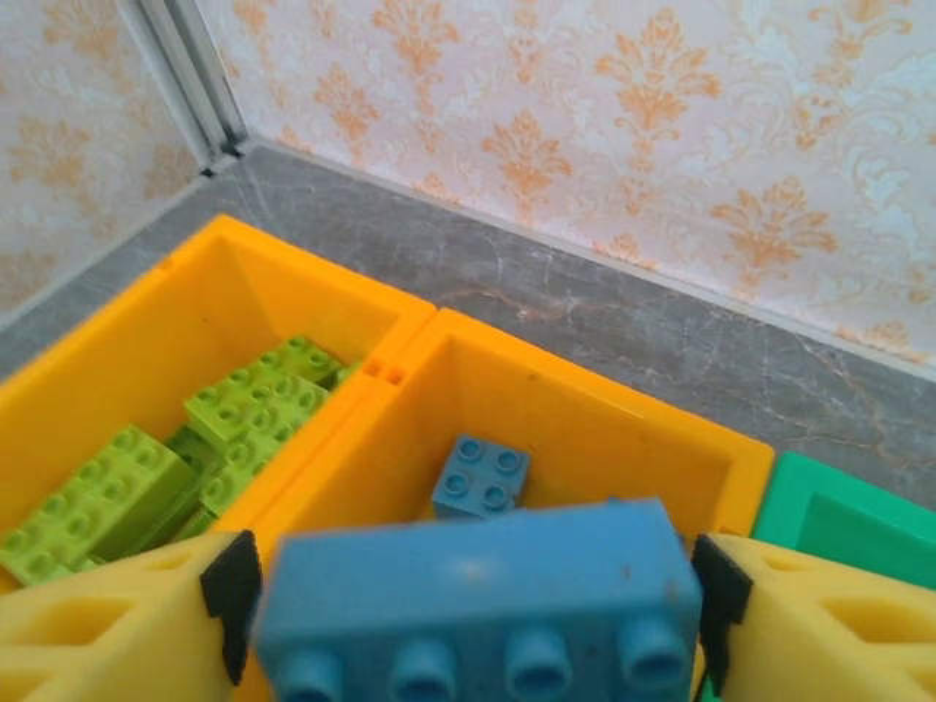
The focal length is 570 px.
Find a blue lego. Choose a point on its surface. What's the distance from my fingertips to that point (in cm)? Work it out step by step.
Where the fingertips would meet: at (476, 561), depth: about 9.3 cm
Blue lego: at (471, 585), depth: about 7.4 cm
Ahead = object depth - fingertip depth = 7.4 - 9.3 = -1.9 cm
Right of the fingertips: about -0.1 cm
Down from the fingertips: about -0.4 cm
Total distance = sqrt(ahead^2 + right^2 + down^2) = sqrt((-1.9)^2 + (-0.1)^2 + (-0.4)^2) = 1.9 cm
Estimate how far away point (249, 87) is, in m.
0.44
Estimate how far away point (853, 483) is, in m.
0.16
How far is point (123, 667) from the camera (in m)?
0.06
